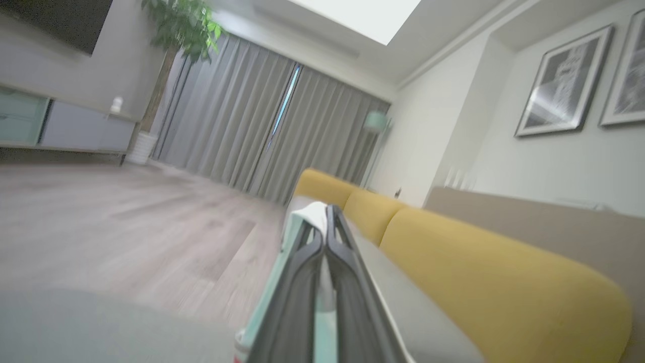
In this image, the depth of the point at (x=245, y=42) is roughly 11.3 feet.
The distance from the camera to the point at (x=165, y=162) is 11.3 feet.
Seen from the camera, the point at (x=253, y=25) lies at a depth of 11.0 feet.
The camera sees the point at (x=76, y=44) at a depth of 5.7 feet.
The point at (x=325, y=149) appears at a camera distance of 12.2 feet.
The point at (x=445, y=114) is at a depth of 6.9 feet.
